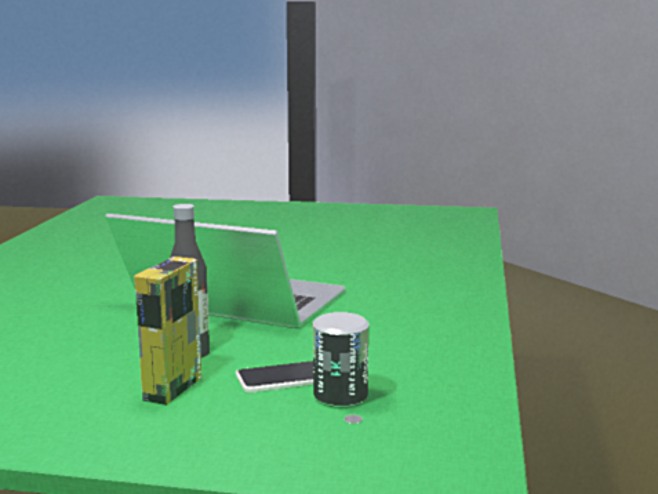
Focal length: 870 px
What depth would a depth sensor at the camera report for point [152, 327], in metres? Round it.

1.1

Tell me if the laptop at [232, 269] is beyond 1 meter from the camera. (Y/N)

Y.

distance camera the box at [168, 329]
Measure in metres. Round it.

1.1

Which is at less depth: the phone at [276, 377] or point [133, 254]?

phone at [276, 377]

